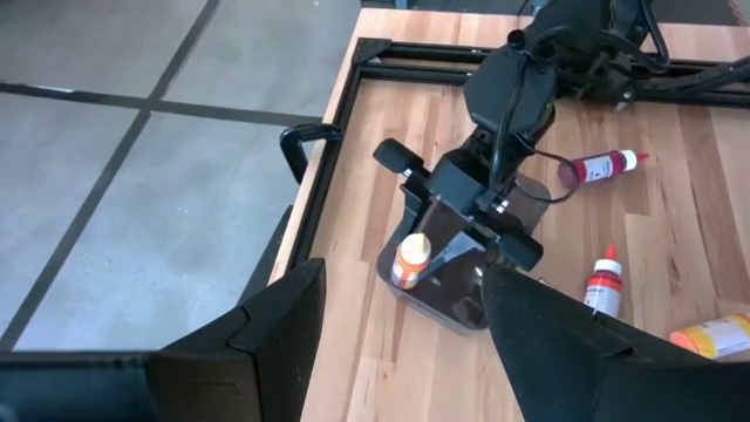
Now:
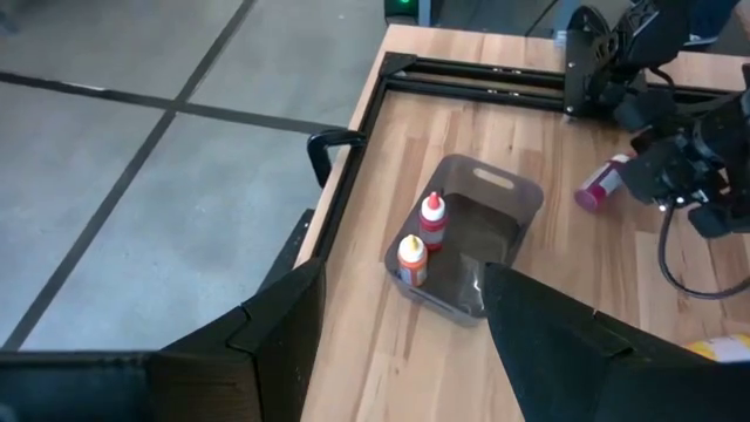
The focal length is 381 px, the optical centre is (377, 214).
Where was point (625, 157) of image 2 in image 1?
[612, 138]
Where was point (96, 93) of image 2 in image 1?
[65, 95]
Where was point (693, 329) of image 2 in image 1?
[687, 312]
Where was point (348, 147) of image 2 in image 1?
[323, 141]
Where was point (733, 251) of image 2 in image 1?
[724, 231]
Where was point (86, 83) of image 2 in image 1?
[53, 86]
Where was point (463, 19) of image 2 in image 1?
[441, 0]
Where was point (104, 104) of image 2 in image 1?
[74, 107]
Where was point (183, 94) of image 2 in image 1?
[156, 92]
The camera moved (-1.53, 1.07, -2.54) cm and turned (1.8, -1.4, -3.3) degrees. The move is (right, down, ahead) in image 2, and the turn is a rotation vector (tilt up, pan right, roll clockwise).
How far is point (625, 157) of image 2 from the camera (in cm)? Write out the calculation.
Match in image 1: (612, 138)
Lens distortion: small
Without the rotation = (612, 138) rotated by (-1.8, 1.4, 3.3) degrees = (627, 163)
Disparity in y = 163 - 157 = 6 px, too small to triangulate
Depth ~ 56.4 cm
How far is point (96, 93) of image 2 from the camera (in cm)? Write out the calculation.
Match in image 1: (65, 95)
Lens distortion: small
Without the rotation = (65, 95) rotated by (-1.8, 1.4, 3.3) degrees = (90, 93)
Disparity in x = 90 - 96 = -6 px, too small to triangulate
Depth ~ 208.3 cm
